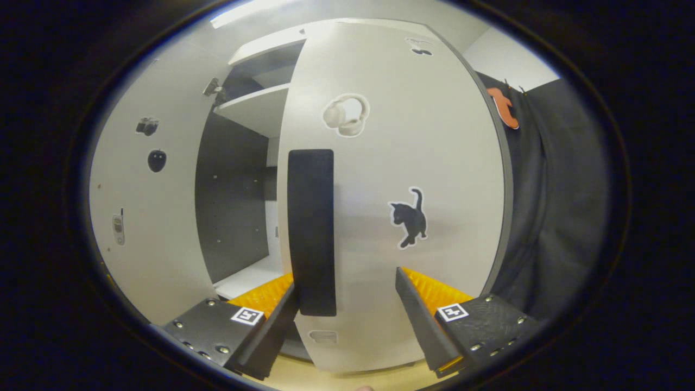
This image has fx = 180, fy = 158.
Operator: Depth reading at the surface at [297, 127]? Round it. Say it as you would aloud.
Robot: fourteen centimetres
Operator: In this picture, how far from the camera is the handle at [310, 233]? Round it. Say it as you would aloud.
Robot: twelve centimetres
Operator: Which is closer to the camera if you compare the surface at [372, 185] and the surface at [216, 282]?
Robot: the surface at [372, 185]
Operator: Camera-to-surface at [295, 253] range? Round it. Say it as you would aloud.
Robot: eleven centimetres
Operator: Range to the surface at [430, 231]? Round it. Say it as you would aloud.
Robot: fourteen centimetres
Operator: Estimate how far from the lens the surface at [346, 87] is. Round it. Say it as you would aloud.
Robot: fourteen centimetres
